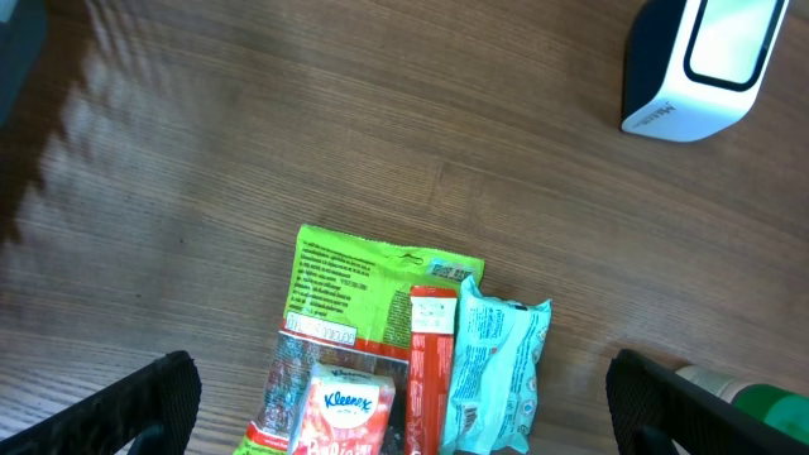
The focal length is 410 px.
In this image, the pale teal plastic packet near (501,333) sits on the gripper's right.
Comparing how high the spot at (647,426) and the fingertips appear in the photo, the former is lower.
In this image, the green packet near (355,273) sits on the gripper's left.
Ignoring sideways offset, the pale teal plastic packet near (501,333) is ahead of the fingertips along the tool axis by 15.7 centimetres.
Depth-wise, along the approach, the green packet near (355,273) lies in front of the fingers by 17.2 centimetres.
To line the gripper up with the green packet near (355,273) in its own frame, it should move 3.4 centimetres left and 8.2 centimetres down.
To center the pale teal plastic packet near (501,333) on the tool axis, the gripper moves 6.8 centimetres right and 12.1 centimetres down.
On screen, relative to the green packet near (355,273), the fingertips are lower.
